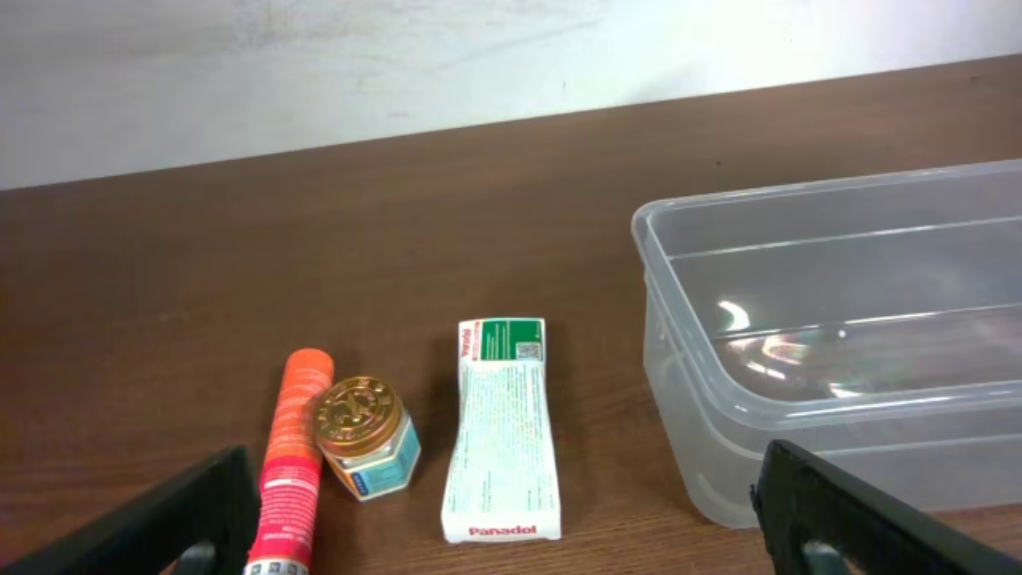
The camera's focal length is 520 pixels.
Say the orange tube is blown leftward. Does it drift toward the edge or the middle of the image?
the edge
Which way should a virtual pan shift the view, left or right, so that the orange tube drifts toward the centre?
left
